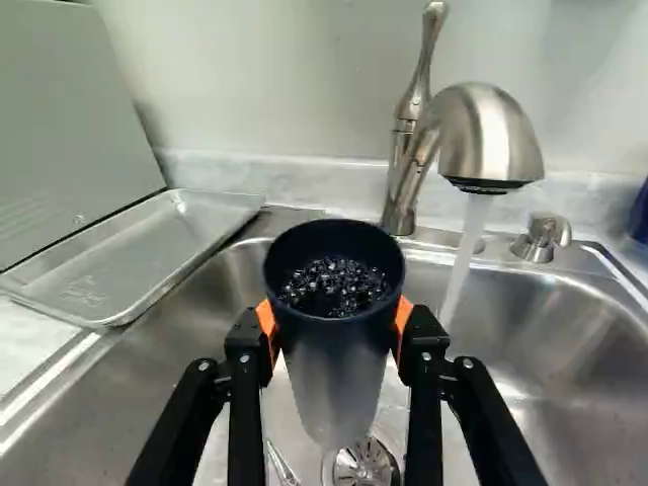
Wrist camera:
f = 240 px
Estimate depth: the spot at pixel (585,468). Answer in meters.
About 0.24m.
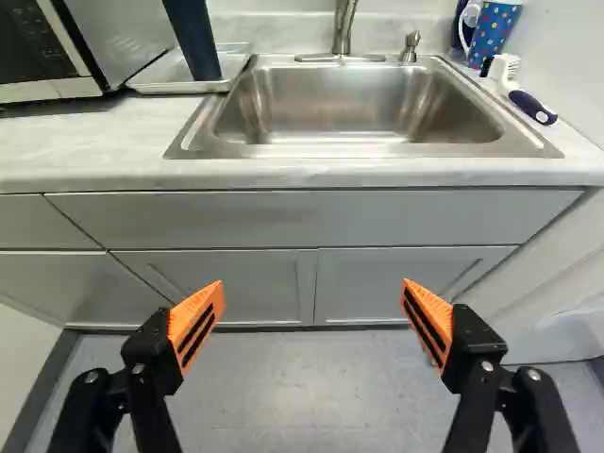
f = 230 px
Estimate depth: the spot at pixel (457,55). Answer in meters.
About 0.64m.
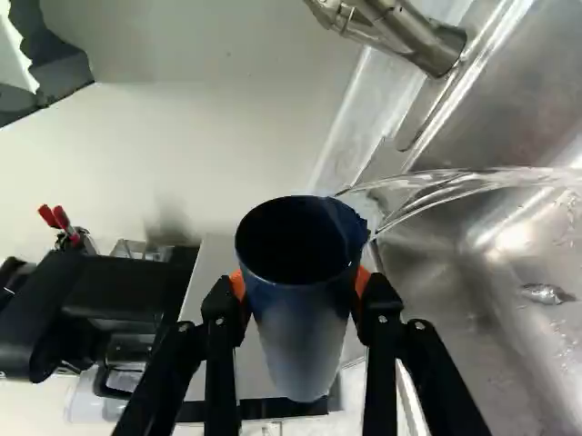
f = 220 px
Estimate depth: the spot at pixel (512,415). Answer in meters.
About 0.23m.
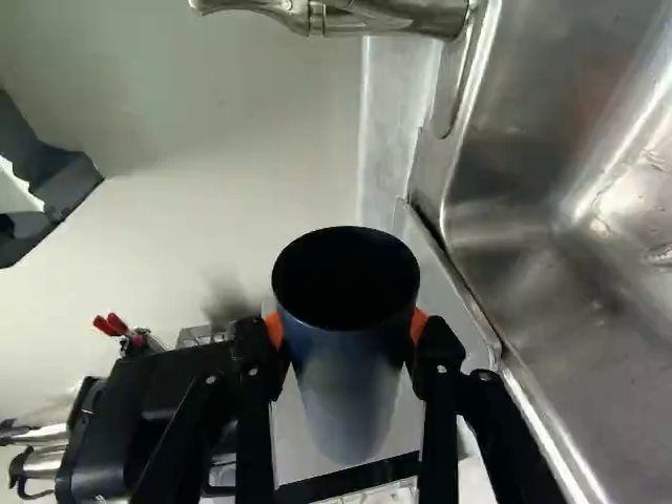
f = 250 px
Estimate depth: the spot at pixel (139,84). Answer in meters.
About 0.34m.
